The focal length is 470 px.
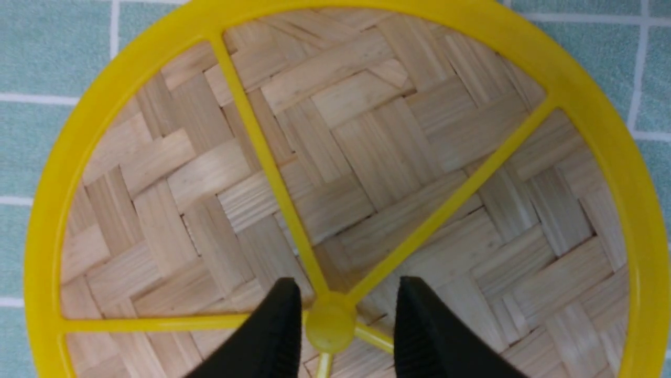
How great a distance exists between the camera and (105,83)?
0.526ft

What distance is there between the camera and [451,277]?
0.467 feet

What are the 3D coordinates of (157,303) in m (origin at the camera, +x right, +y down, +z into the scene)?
(-0.058, 0.035, 0.152)

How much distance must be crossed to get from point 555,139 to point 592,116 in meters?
0.015

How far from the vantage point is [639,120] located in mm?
167

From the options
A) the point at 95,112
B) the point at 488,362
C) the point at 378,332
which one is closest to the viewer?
the point at 488,362

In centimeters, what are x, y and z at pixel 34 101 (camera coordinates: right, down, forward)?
(-11.3, -3.5, 17.7)

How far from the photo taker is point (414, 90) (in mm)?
148

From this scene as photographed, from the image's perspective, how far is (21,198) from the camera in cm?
17.9

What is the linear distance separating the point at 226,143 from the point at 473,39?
0.278ft

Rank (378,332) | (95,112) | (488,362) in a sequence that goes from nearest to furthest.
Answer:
(488,362), (378,332), (95,112)

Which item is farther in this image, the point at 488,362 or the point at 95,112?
the point at 95,112

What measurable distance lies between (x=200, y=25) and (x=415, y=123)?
77 mm

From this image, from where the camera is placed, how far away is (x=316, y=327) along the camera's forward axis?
0.420 feet

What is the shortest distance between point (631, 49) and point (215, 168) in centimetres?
14.8

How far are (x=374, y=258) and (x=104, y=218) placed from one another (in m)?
0.090

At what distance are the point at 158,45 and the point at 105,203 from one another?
5.5 cm

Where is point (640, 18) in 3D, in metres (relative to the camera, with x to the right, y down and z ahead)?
(0.105, -0.061, 0.164)

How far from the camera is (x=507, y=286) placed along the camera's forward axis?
0.476 feet

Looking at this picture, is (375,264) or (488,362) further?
(375,264)

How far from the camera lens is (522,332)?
0.482ft

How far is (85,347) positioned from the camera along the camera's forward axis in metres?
0.162

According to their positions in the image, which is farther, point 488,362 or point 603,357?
point 603,357
